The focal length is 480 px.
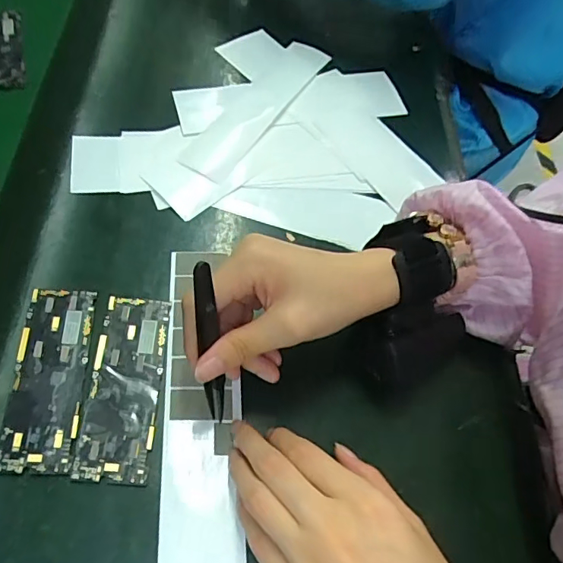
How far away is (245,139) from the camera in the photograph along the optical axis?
43.3 cm

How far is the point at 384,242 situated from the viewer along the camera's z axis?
12.12 inches

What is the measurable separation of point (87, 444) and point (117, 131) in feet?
0.885

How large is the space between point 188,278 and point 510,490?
0.254m

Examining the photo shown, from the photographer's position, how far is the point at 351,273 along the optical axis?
0.902 feet

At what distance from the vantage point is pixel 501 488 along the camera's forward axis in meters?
0.313

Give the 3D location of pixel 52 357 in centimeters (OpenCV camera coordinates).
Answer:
(-15.1, 5.0, 30.1)

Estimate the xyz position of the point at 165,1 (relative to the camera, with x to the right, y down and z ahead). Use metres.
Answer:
(-0.166, -0.395, 0.693)

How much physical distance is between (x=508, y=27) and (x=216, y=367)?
1.812 ft

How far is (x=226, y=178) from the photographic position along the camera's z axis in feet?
1.337

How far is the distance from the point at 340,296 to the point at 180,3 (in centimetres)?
61.6

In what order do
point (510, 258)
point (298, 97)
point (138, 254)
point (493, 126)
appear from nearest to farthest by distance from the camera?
point (510, 258) → point (138, 254) → point (298, 97) → point (493, 126)

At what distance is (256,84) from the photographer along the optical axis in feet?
1.564

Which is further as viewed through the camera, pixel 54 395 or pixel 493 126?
pixel 493 126

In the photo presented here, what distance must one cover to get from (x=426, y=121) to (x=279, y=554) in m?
0.404

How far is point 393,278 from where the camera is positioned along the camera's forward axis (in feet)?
0.929

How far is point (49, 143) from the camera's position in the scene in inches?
15.66

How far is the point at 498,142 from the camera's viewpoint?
70.3 centimetres

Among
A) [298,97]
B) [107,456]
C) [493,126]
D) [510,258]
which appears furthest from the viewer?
[493,126]

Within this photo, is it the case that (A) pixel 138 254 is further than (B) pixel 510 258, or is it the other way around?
(A) pixel 138 254

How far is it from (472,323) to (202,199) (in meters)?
0.221

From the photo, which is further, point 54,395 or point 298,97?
point 298,97

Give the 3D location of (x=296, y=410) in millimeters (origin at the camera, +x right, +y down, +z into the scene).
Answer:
(10, 87, 324)
